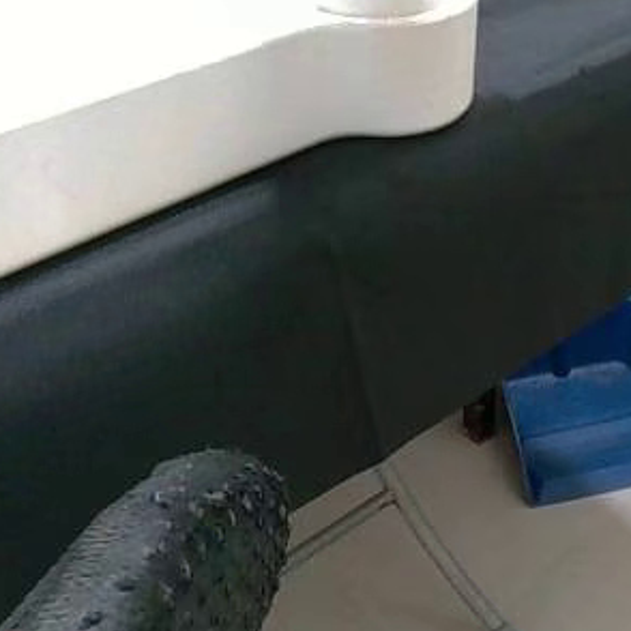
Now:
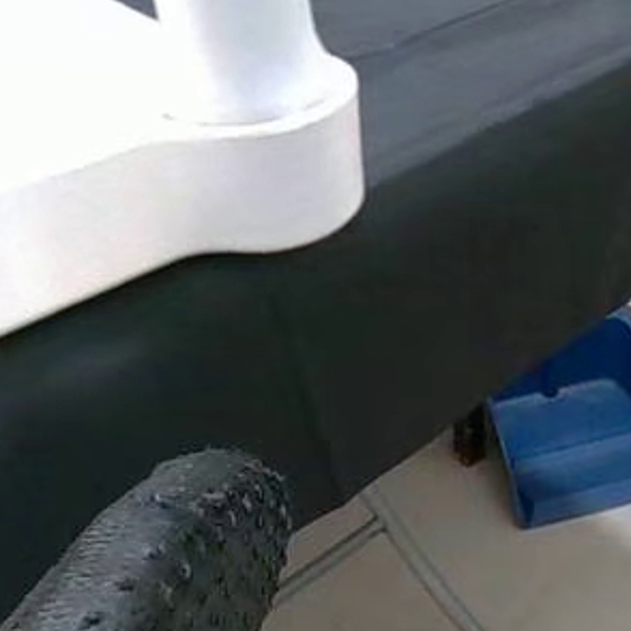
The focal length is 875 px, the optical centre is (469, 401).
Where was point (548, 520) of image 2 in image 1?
[556, 498]
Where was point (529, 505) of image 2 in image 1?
[537, 483]
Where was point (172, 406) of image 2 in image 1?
[227, 352]
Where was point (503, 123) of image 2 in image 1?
[553, 87]
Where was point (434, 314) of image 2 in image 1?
[479, 274]
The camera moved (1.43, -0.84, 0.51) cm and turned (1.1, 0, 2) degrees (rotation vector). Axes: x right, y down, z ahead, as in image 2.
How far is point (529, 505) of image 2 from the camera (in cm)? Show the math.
Match in image 1: (537, 483)
Lens distortion: small
With the camera's turn undone = (537, 483) rotated by (-1.1, 0, -2) degrees = (540, 498)
Disparity in x = 540 - 529 = 11 px
Pixels from centre = 540 - 469 = 71 px
Depth = (focal length * move right - pixels from centre * move ahead) / disparity = (875 * 1.43 - 71 * 0.51) / 11 = (1251.25 - 36.21) / 11 = 1215.04 / 11 = 110.5 cm
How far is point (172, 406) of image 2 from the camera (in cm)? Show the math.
Match in image 1: (227, 352)
Lens distortion: small
With the camera's turn undone = (227, 352) rotated by (-1.1, 0, -2) degrees = (226, 377)
Disparity in x = 226 - 172 = 54 px
Pixels from centre = 226 - 469 = -243 px
Depth = (focal length * move right - pixels from centre * move ahead) / disparity = (875 * 1.43 - (-243) * 0.51) / 54 = (1251.25 - (-123.93)) / 54 = 1375.18 / 54 = 25.5 cm
